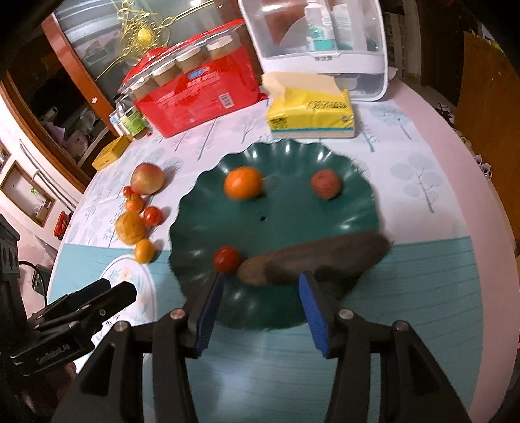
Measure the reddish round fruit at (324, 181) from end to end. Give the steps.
True size ≈ 3.4 cm
Edges: (317, 172), (336, 197)
Size in pixels = √((336 - 317)² + (197 - 172)²) = 31 px
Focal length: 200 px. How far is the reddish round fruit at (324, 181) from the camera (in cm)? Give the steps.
Depth = focal length × true size / size in pixels = 200 × 3.4 / 31 = 21.9 cm
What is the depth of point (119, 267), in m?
0.28
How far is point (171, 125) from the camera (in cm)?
42.7
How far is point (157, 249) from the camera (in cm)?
26.7
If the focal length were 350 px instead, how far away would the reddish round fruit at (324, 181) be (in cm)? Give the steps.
Depth = focal length × true size / size in pixels = 350 × 3.4 / 31 = 38.4 cm
